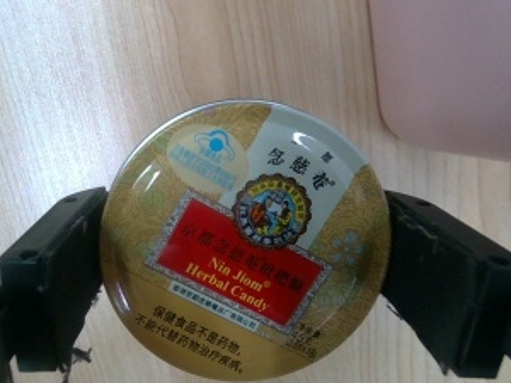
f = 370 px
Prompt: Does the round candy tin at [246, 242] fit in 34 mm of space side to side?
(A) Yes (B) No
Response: B

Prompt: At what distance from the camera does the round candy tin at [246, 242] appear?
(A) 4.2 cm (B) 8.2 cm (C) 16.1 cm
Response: B

